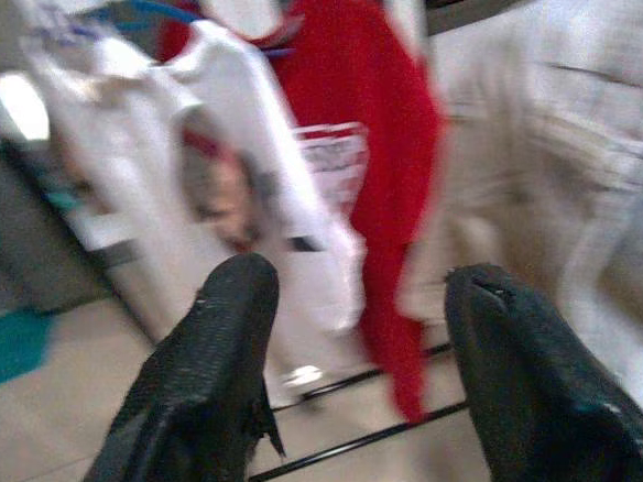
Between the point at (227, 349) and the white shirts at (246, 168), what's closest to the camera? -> the point at (227, 349)
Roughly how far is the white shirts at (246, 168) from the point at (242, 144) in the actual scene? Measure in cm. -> 2.3 cm
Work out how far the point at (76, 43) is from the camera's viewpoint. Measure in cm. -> 44.0 cm
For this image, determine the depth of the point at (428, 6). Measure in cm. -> 99.9 cm
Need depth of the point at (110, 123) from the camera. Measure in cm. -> 46.1 cm
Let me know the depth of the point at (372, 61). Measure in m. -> 0.429 m
